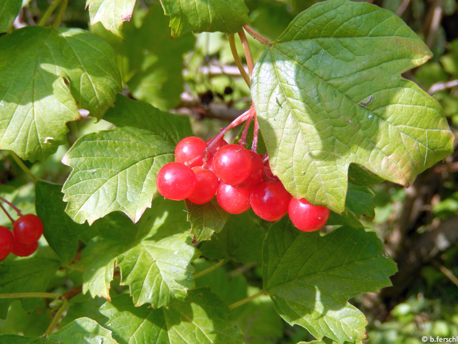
- How long is the cluster of red berries near 233,183, as best you can tell (cm)?
= 3.7
- I'm about to grab the green leaf near 143,256. How wide is it (cm)?
= 3.0
- will need to grip the shaded leaf near 113,173, how wide is it
Report lengths in cm.
= 2.9
